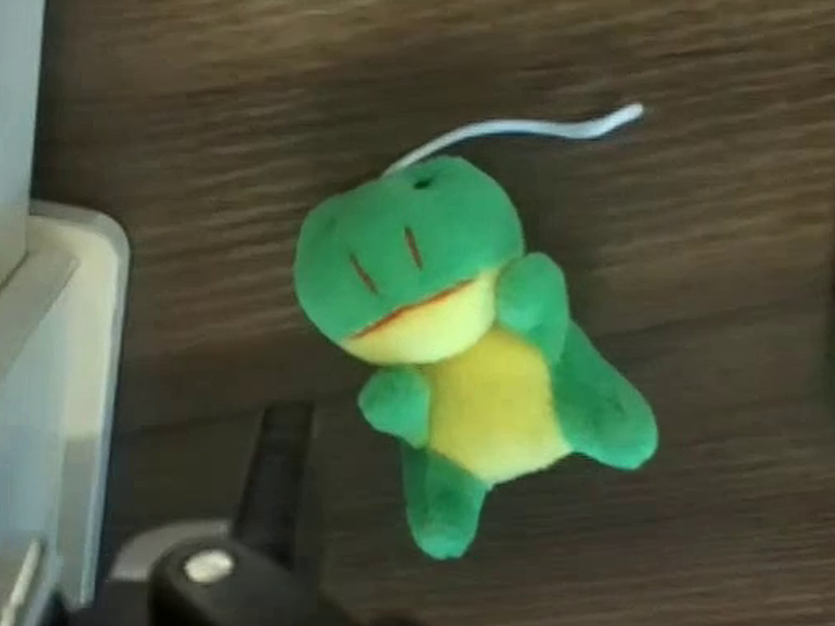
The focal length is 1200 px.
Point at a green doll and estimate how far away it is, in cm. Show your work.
Position in the image: (494, 391)
Opposite edges: (383, 176), (531, 472)
Apparent size = √((531 - 383)² + (472 - 176)²) = 331 px
True size ≈ 5.8 cm
Distance = focal length × true size / apparent size = 1200 × 5.8 / 331 = 21.0 cm
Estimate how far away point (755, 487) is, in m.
0.25
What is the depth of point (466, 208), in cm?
19.2
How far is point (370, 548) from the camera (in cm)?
26.0
